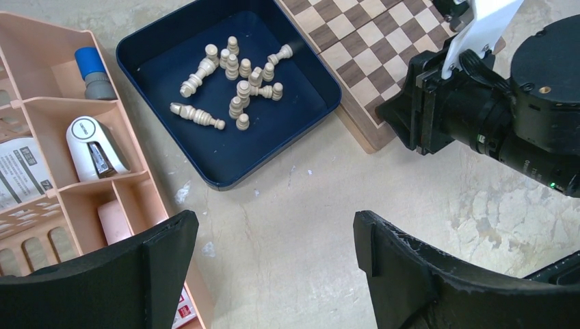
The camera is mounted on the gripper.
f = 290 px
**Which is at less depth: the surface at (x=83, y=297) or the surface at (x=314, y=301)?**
The surface at (x=83, y=297) is closer.

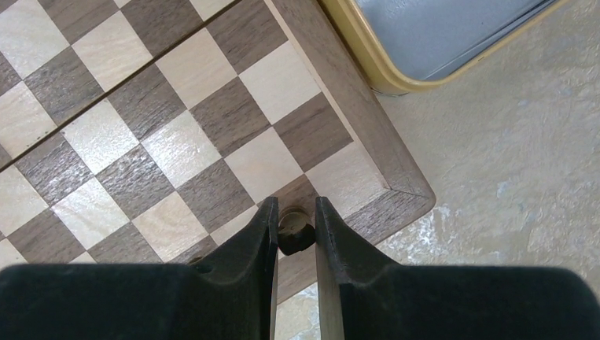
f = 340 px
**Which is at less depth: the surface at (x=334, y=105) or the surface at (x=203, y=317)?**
The surface at (x=203, y=317) is closer.

